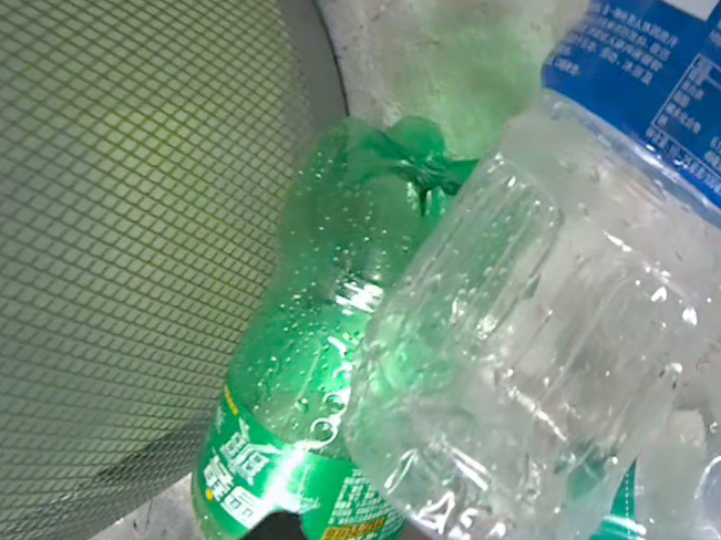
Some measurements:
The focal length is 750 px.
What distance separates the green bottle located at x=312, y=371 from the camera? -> 208 mm
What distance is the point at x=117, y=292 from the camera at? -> 233 mm
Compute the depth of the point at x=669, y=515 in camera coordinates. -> 165 mm
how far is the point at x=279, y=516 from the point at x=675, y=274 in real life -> 72 mm
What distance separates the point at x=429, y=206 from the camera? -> 198 mm
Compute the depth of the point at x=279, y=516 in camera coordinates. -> 105 mm
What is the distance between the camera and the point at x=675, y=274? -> 131 mm
